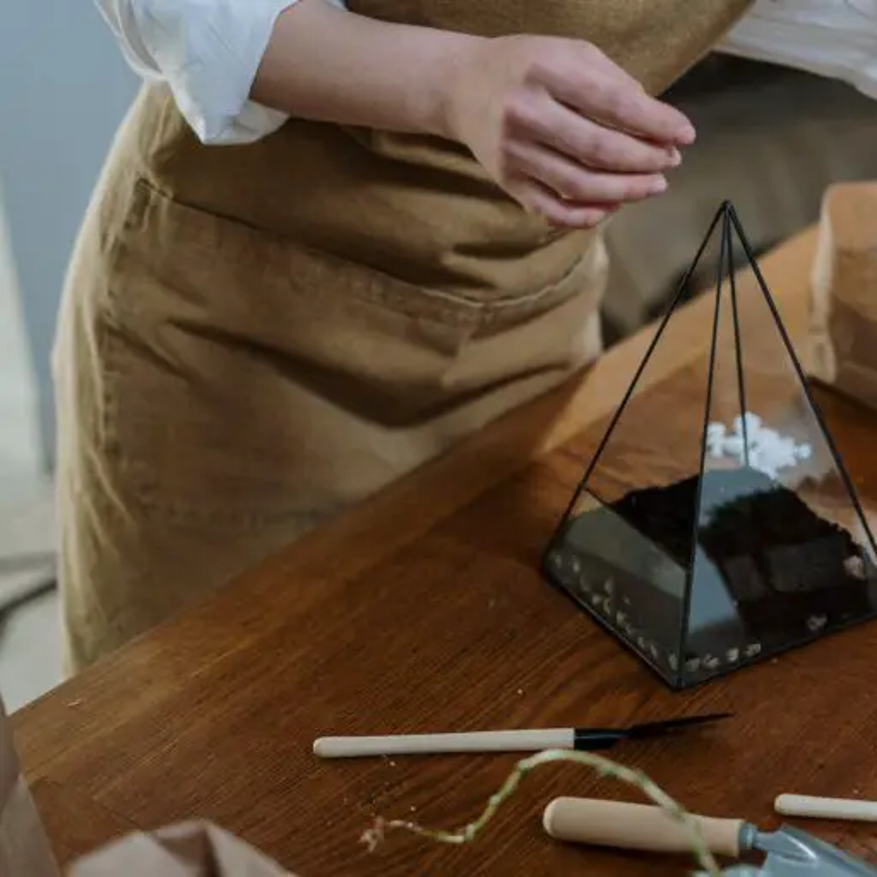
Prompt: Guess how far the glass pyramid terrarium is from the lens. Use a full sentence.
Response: In this image, the depth of the glass pyramid terrarium is roughly 118.8cm.

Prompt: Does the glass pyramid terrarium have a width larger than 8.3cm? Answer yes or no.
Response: Yes

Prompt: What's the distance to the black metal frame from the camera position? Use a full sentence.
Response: Judging by eye, the black metal frame is 118.2cm from the camera.

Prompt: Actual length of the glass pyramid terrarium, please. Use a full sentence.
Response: The true length of the glass pyramid terrarium, not its pixel size, is 24.3cm.

